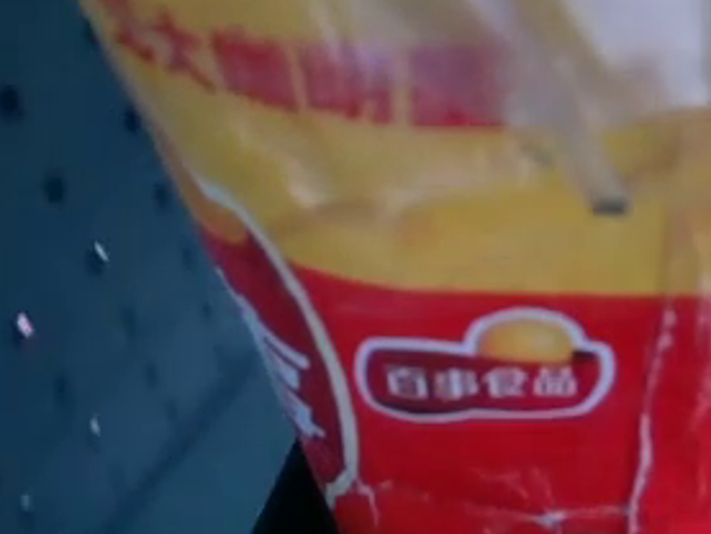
What depth does the camera see pixel [1, 129] at?
17.0 centimetres.
Estimate the camera's range to pixel [39, 258].
19.1 centimetres.
Which object, pixel [24, 116] or pixel [83, 391], has more distance to the camera?
Pixel [83, 391].
Camera-to-pixel [75, 437] range?
22.7 centimetres.
Pixel [116, 268] is how far from the camera?
21.5 centimetres.
How far is pixel [75, 437] away from pixel [116, 268]?
4.8 centimetres.
